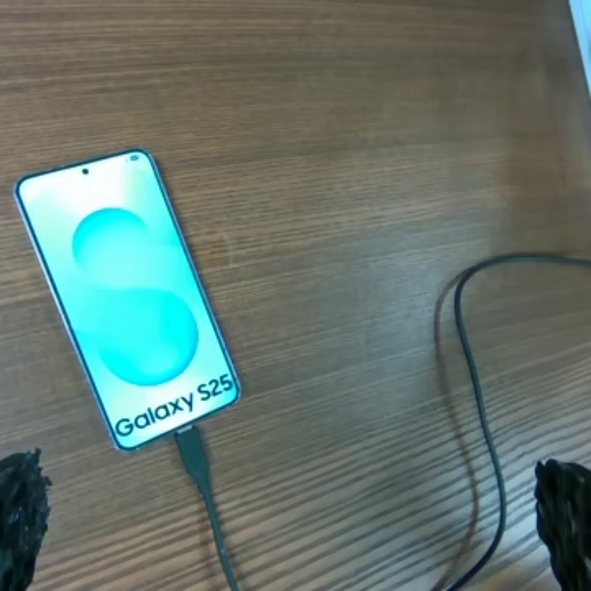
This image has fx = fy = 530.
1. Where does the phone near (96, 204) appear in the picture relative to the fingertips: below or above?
above
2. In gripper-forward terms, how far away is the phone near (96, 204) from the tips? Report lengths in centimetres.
19.1 centimetres
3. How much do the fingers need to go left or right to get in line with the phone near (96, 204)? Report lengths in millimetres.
105 millimetres left
